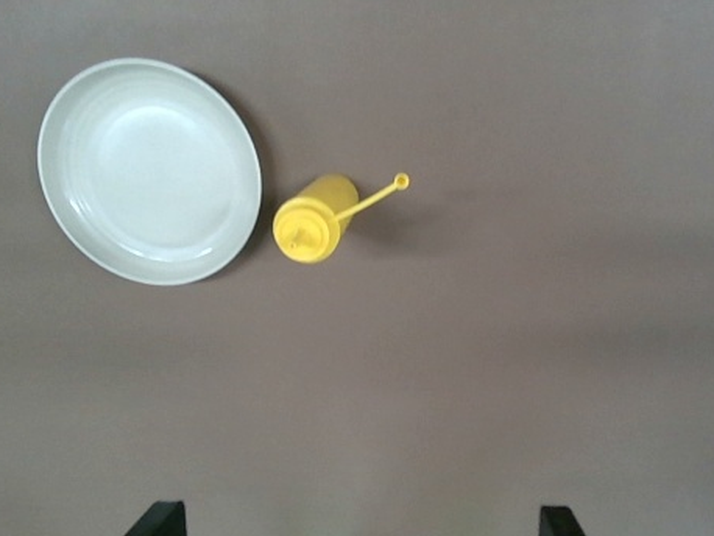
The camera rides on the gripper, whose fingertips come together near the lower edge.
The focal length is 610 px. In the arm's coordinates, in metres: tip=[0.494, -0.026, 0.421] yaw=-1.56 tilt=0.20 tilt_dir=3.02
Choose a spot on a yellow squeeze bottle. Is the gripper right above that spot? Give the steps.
Yellow squeeze bottle: at (312, 220)
Going straight down, the gripper lands at: (403, 224)
Error right in the image ≈ -0.058 m
Error up in the image ≈ 0.032 m
Image right, in the arm's axes = (cos(yaw), sin(yaw)) = (cos(-1.56), sin(-1.56)) = (0.011, -1.000)
Image up, in the arm's axes = (-sin(yaw), cos(yaw)) = (1.000, 0.011)
Move = error right × image right + error up × image up = -0.058 × (0.011, -1.000) + 0.032 × (1.000, 0.011) = (0.031, 0.058) m
Target = tip + move = (0.494, -0.026) + (0.031, 0.058) = (0.525, 0.032) m
Distance to move = √(0.031² + 0.058²) = 0.066 m
Lined up (within 0.02 m)? 0.066 ≥ 0.02, so no
